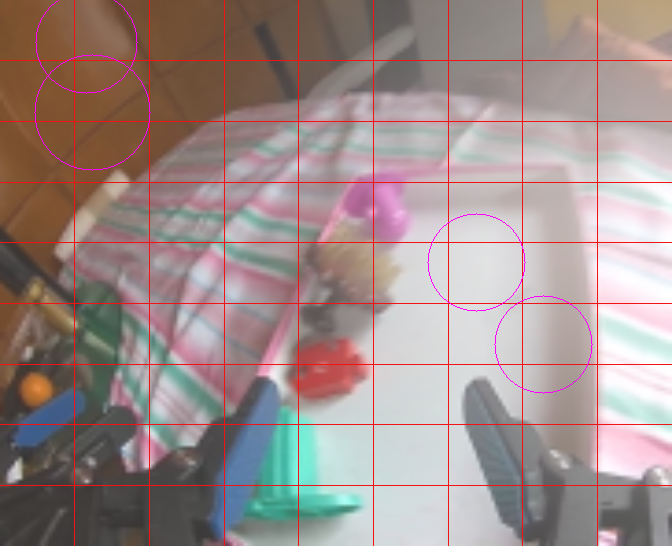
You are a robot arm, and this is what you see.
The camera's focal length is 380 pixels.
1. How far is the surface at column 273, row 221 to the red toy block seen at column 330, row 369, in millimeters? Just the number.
220
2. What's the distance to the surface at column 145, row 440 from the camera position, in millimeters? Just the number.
261
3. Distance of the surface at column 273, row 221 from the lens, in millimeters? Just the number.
401
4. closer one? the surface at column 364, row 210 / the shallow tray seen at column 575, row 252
shallow tray seen at column 575, row 252
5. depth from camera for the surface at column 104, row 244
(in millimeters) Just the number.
619
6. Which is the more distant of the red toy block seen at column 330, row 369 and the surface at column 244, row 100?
surface at column 244, row 100
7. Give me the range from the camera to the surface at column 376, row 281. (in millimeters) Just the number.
228
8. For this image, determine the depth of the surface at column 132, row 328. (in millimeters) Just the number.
370
